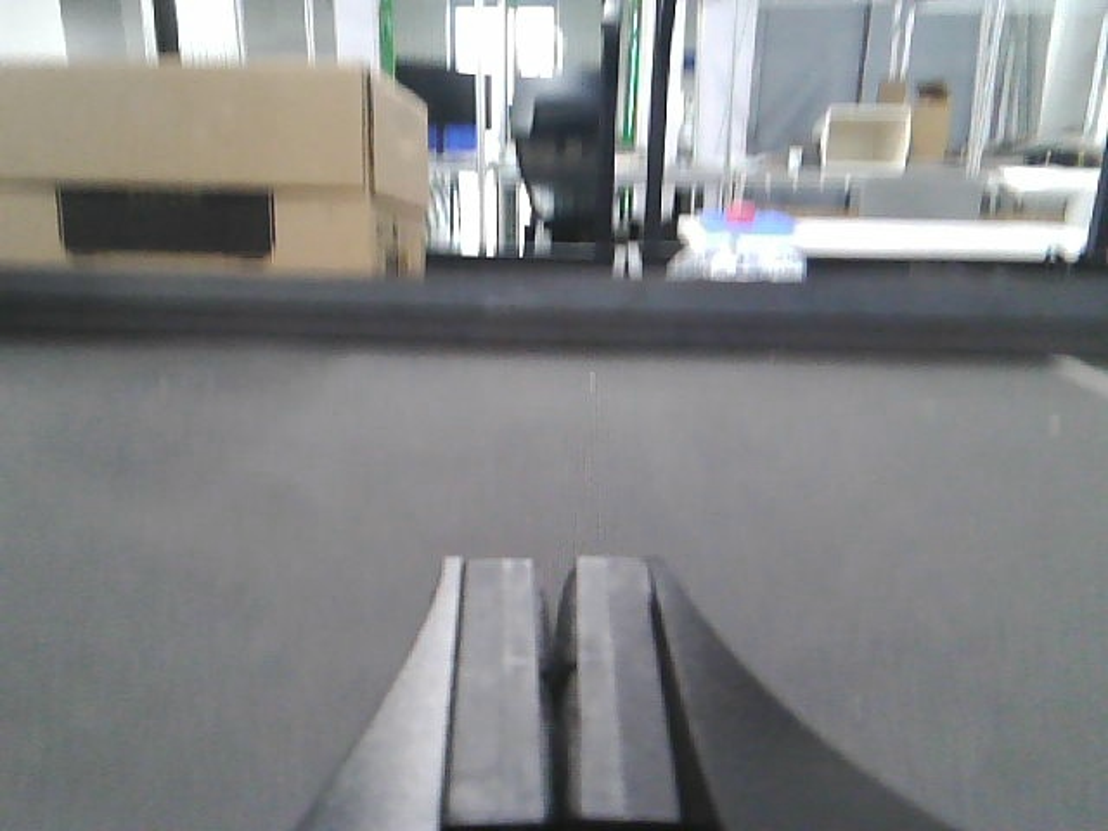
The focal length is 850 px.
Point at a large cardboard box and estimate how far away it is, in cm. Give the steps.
Location: (264, 168)
Edge pixels: (210, 264), (216, 68)
Size in the image = √((216 − 210)² + (264 − 68)²) = 196 px
Actual size ≈ 19.9 cm
Depth = focal length × actual size ÷ size in the image = 850 × 19.9 ÷ 196 = 86.3 cm
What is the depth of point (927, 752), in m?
0.330
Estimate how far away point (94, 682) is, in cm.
36.7
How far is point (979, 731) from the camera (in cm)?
34.0
